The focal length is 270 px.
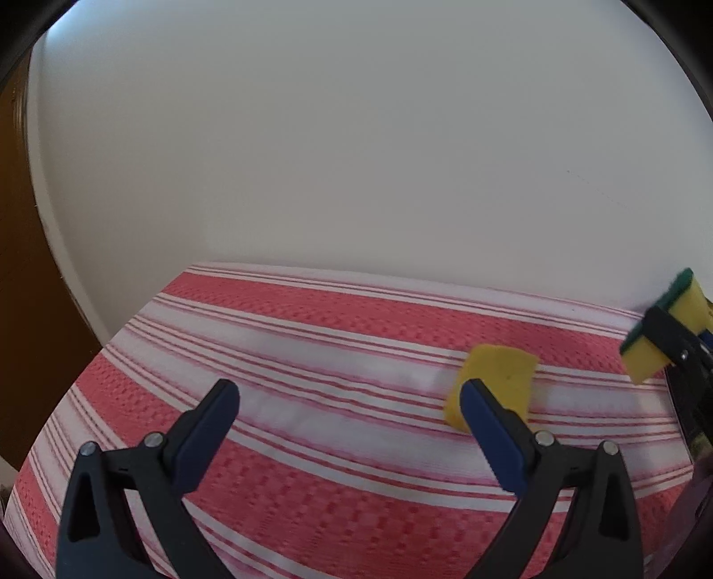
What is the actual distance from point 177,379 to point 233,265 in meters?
0.187

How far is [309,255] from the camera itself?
0.320 meters

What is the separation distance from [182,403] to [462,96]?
1.095ft

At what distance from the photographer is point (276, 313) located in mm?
245

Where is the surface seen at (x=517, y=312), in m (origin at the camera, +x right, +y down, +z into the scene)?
(0.155, 0.005, 0.224)

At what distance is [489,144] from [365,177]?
12.3 centimetres

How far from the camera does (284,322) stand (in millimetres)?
234

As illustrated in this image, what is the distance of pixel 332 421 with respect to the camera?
0.514 ft

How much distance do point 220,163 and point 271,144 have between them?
0.266 feet

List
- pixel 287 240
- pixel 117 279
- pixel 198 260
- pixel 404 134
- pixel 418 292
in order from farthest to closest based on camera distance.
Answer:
pixel 117 279, pixel 198 260, pixel 287 240, pixel 418 292, pixel 404 134

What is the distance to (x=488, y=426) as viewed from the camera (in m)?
0.080

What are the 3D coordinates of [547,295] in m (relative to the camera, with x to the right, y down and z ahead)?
(0.217, -0.013, 0.248)

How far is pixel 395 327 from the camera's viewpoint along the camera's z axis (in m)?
0.221

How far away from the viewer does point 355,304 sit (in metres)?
0.250

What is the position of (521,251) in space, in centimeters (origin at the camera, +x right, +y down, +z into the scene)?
(17.0, -5.6, 23.5)

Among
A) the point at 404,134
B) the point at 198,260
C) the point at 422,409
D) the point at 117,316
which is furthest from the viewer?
the point at 117,316

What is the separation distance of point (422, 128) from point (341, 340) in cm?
19.7

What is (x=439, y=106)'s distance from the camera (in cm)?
18.1

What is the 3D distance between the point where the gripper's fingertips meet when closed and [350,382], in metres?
0.052

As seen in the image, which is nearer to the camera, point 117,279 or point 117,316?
point 117,279

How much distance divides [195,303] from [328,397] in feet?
0.643

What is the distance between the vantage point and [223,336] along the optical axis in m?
0.222

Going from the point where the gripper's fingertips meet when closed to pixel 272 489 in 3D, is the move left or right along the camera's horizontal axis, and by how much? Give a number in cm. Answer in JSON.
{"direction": "left", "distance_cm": 4.4}

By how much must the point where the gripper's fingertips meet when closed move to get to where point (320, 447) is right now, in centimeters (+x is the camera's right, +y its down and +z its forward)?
(-1.8, 4.6, 1.2)

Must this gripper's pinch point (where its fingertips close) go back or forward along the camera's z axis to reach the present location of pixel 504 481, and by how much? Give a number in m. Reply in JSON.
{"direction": "back", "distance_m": 0.068}

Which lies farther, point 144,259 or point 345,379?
point 144,259

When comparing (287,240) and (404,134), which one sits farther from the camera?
(287,240)
